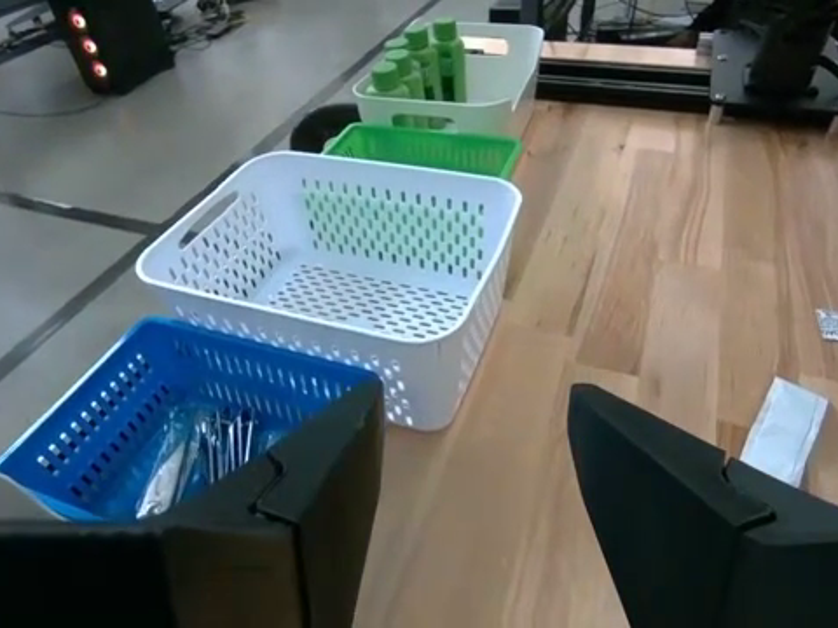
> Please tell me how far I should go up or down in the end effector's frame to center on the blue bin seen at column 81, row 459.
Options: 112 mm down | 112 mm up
112 mm down
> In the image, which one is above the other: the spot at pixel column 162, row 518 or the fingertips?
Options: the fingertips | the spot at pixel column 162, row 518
the fingertips
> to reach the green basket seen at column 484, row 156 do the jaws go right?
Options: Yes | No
Yes
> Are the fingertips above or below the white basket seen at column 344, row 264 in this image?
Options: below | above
below
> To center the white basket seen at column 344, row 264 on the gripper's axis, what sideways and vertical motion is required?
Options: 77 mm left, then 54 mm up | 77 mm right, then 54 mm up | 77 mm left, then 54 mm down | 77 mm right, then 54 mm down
77 mm left, then 54 mm down
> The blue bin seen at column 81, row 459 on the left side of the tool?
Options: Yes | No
Yes
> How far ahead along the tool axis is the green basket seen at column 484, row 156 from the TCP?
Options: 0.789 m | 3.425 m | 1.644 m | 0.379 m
0.379 m
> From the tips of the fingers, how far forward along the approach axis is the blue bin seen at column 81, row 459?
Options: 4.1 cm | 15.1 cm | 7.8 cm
15.1 cm
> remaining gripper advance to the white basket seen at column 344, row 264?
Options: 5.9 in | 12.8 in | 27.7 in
12.8 in
